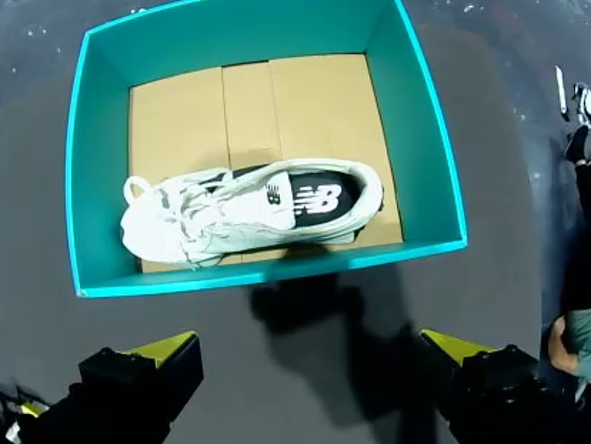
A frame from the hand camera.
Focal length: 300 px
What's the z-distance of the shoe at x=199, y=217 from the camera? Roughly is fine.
28 cm.

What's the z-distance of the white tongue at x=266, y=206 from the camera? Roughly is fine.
27 cm.

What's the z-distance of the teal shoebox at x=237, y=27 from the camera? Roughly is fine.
30 cm.

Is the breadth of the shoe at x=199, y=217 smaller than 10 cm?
Yes.

